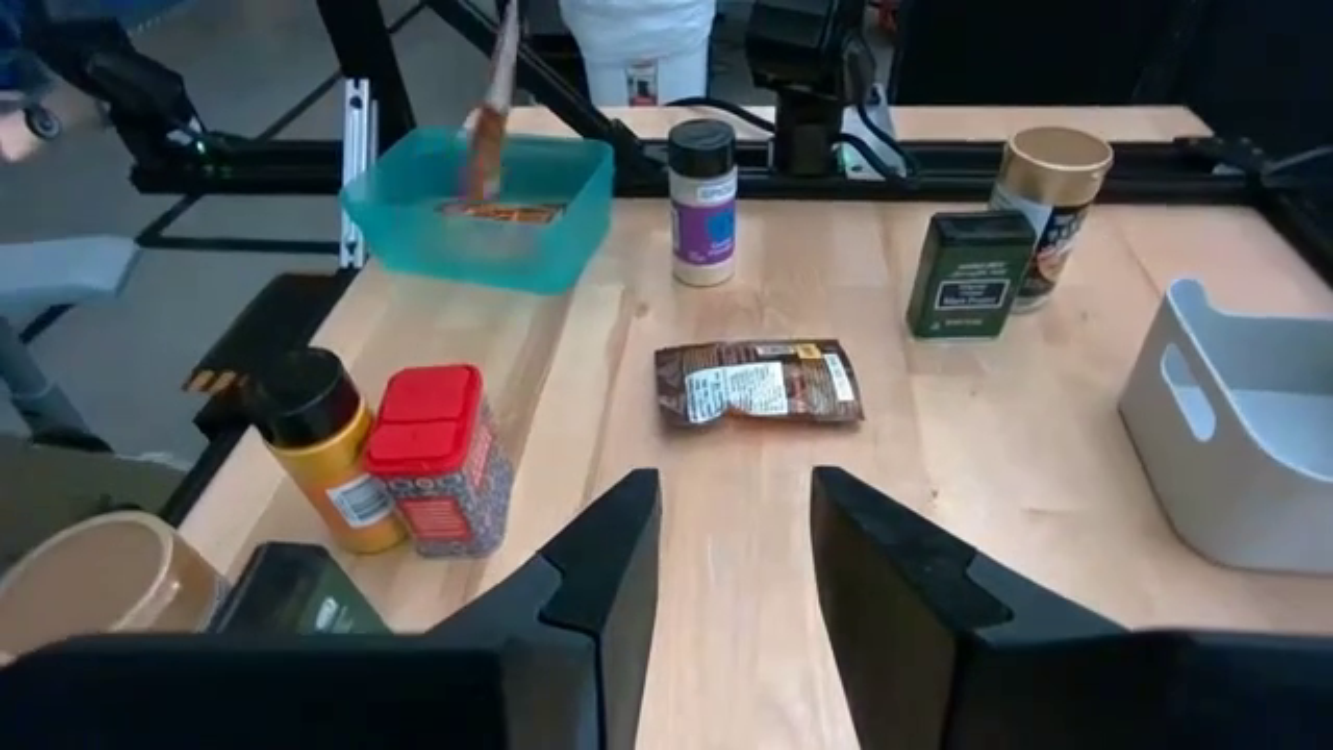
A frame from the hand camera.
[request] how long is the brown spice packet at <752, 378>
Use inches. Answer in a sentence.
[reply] The length of the brown spice packet at <752, 378> is about 4.8 in.
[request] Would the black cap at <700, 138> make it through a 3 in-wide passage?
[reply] Yes
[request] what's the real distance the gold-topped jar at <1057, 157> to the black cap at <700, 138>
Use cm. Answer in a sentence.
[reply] Between the gold-topped jar at <1057, 157> and the black cap at <700, 138>, the distance is 22.4 cm.
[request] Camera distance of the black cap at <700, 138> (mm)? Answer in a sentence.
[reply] The z-distance from the camera to the black cap at <700, 138> is 438 mm.
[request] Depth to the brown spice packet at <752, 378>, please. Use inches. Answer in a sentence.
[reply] The brown spice packet at <752, 378> sits 16.4 in from the camera.
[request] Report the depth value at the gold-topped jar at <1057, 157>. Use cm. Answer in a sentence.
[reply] The gold-topped jar at <1057, 157> lies at roughly 42.0 cm from the camera.
